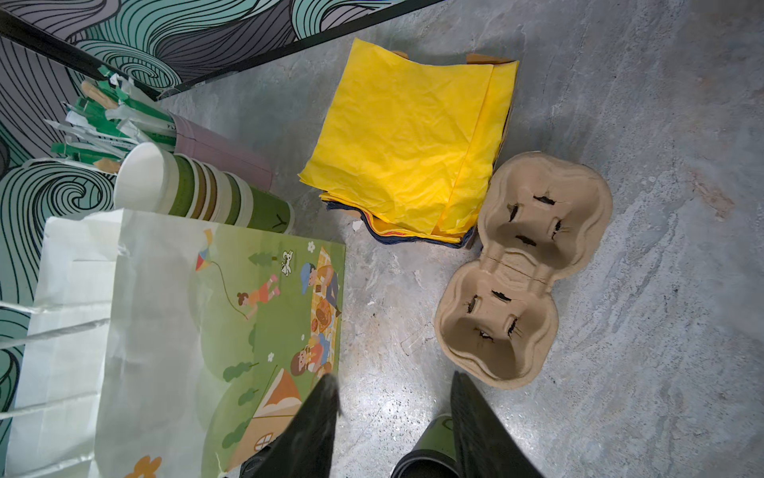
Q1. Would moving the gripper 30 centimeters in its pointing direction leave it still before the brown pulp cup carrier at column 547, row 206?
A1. No.

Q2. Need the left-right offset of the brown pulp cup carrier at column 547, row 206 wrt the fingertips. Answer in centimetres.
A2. 17.0 to the right

